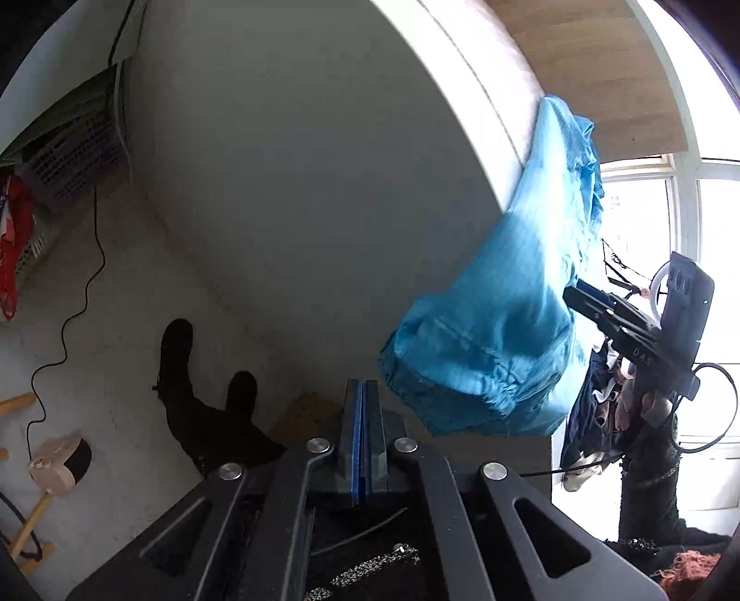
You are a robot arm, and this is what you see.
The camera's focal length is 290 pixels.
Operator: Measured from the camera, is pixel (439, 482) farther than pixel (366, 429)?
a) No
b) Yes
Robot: a
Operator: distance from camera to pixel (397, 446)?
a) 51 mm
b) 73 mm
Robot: b
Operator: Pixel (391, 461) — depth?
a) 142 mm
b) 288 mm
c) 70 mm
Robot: c
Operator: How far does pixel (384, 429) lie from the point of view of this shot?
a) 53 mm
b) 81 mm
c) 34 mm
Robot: b
